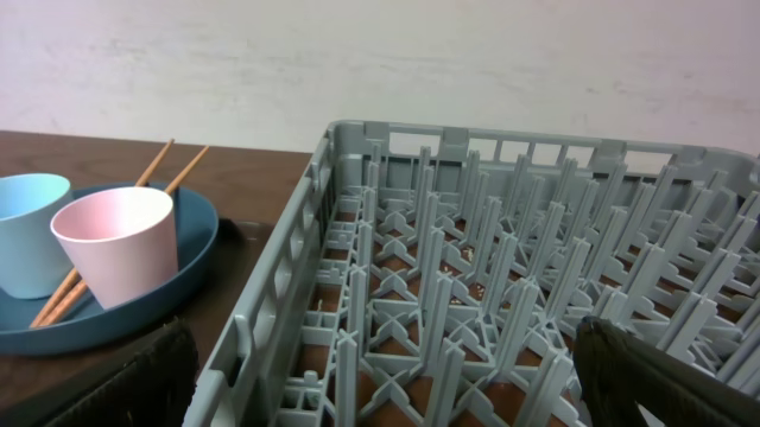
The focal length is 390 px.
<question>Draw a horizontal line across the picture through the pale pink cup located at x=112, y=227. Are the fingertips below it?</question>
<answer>Yes.</answer>
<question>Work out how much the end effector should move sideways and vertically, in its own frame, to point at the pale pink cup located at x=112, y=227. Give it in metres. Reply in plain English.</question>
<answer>It's 0.211 m left and 0.066 m down in the gripper's frame.</answer>
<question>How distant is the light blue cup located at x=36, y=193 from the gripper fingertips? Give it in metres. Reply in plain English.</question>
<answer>Something like 0.358 m.</answer>
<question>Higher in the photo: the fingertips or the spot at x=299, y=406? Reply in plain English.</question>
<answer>In the photo, the fingertips appear higher than the spot at x=299, y=406.</answer>
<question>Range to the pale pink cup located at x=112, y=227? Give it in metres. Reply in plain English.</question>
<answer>Maybe 0.302 m.</answer>
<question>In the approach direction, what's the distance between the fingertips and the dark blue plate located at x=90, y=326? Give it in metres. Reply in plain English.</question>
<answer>Roughly 0.122 m ahead of the tips.</answer>
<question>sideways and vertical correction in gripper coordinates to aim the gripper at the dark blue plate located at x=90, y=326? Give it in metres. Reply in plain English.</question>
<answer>It's 0.187 m left and 0.101 m down.</answer>
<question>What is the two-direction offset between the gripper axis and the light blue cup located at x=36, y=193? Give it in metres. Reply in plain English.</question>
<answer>Move 0.281 m left and 0.046 m down.</answer>
